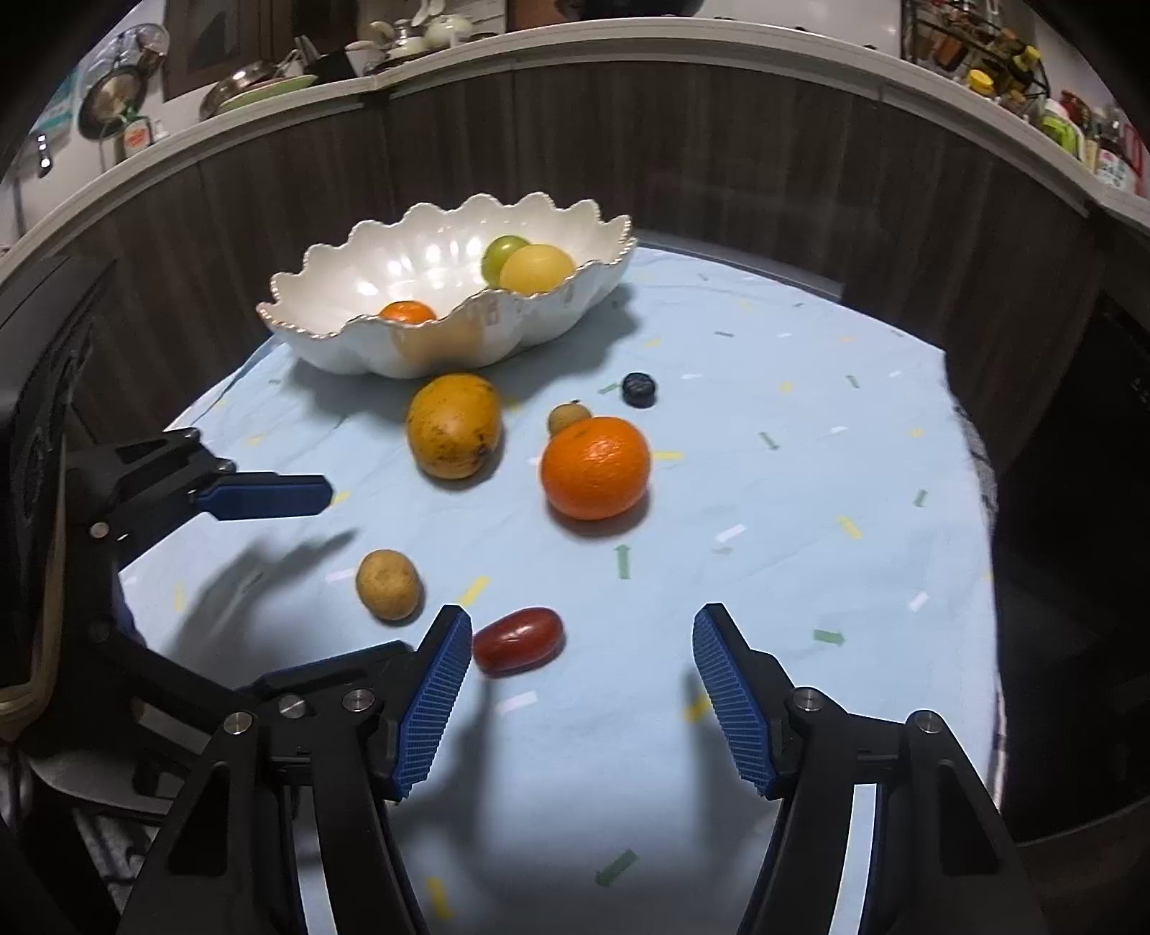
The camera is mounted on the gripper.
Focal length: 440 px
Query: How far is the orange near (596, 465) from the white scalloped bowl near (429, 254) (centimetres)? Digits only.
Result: 33.9
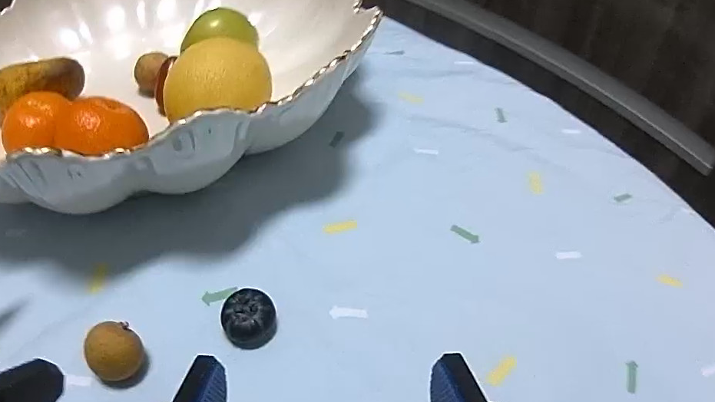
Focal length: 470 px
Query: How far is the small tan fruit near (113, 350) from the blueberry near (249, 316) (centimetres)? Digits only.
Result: 5.2
